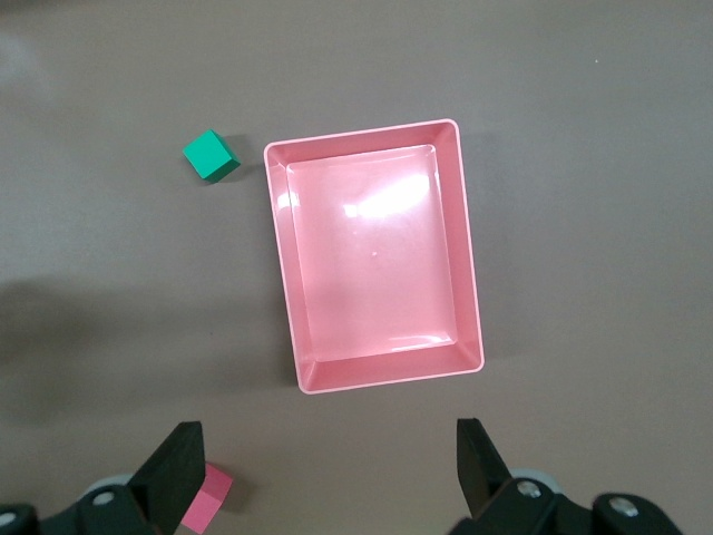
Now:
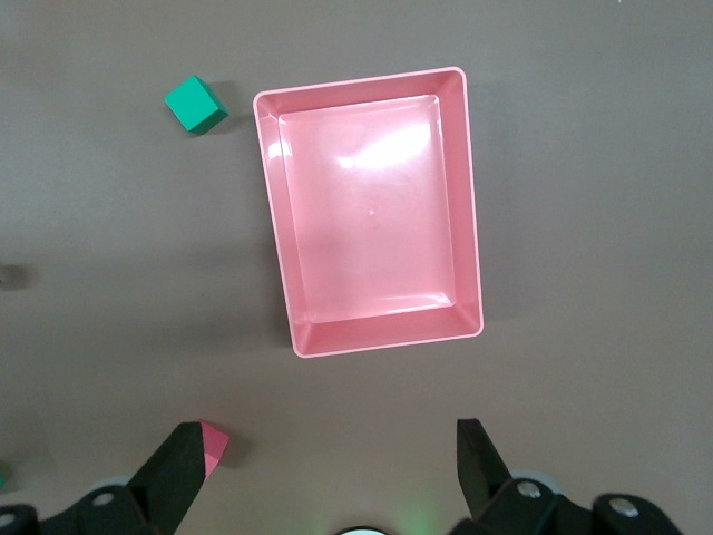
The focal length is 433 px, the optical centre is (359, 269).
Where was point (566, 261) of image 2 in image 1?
[563, 299]
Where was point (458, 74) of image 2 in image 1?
[451, 125]
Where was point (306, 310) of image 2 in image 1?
[312, 349]
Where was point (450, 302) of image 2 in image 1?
[452, 340]
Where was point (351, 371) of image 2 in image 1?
[355, 410]
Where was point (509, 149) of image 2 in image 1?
[503, 194]
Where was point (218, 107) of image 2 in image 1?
[232, 157]
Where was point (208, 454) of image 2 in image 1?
[211, 495]
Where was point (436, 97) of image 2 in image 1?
[432, 147]
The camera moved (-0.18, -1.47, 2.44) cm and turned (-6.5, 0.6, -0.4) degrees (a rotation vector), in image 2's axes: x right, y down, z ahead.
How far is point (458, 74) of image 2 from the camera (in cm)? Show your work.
Same point in image 1: (451, 125)
Lens distortion: small
Corrected for the turn = (451, 125) rotated by (6.5, -0.6, 0.4) degrees = (452, 69)
Parallax in x = 452 − 458 = -6 px, too small to triangulate
Depth ≈ 47.4 cm
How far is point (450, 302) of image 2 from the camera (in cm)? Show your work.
Same point in image 1: (452, 340)
Lens distortion: small
Corrected for the turn = (452, 340) rotated by (6.5, -0.6, 0.4) degrees = (446, 291)
Parallax in y = 291 − 302 = -11 px
Pixels from centre = 291 − 269 = 22 px
Depth = (focal length × move down − pixels from centre × move ahead) / parallax = (433 × (-1.47) − 22 × 2.44) / (-11) = (-636.51 − 53.68) / (-11) = -690.19 / (-11) = 62.7 cm
